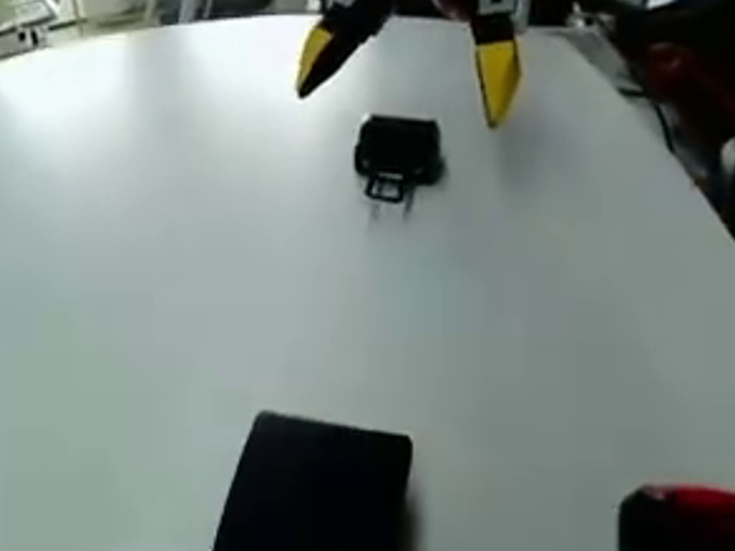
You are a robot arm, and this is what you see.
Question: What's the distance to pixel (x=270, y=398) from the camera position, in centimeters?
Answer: 19.3

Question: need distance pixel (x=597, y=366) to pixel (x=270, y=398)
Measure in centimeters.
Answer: 13.8

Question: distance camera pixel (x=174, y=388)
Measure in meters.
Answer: 0.194

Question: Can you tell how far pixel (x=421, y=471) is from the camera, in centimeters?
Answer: 17.3

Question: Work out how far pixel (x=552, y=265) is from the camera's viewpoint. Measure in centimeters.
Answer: 25.9

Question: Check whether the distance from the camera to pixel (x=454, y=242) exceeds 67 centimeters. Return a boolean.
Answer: false

